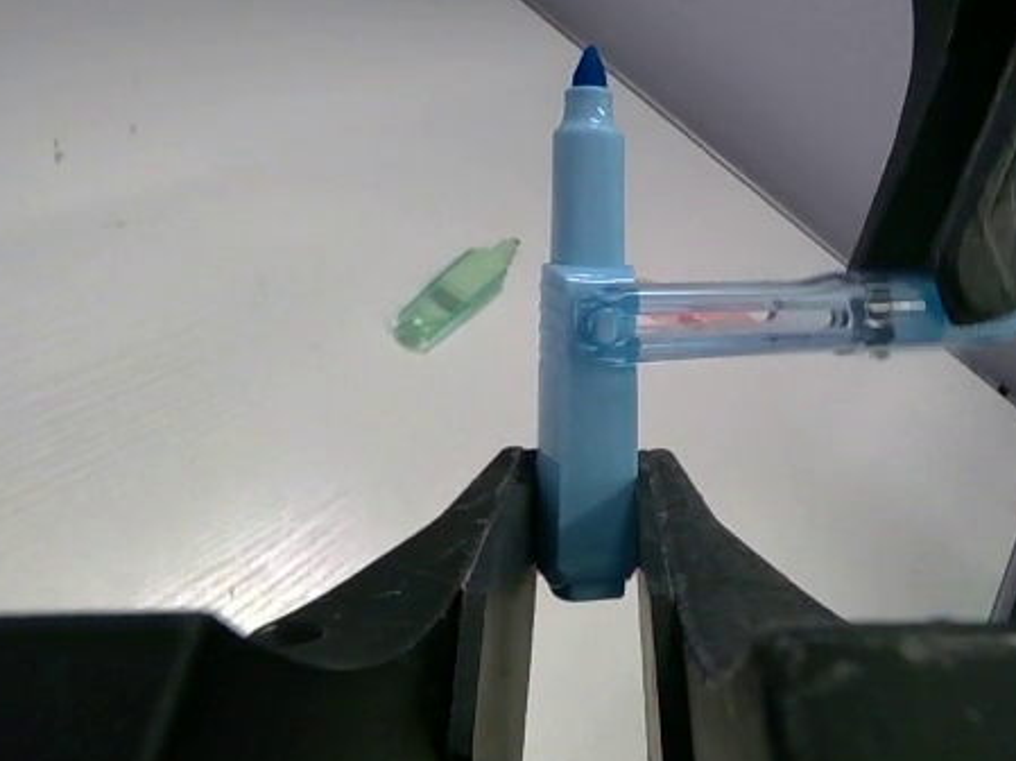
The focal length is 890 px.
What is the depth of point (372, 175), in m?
0.52
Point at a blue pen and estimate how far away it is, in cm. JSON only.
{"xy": [587, 395], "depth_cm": 12.4}
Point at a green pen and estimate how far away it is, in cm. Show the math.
Position in the image: (471, 277)
Opposite edges: (441, 270), (477, 312)
Apparent size = √((477 - 441)² + (312 - 270)²) = 55 px
Physical size ≈ 2.9 cm
Depth = focal length × physical size / apparent size = 890 × 2.9 / 55 = 46.9 cm
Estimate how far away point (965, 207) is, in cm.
13.8
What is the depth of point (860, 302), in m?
0.15
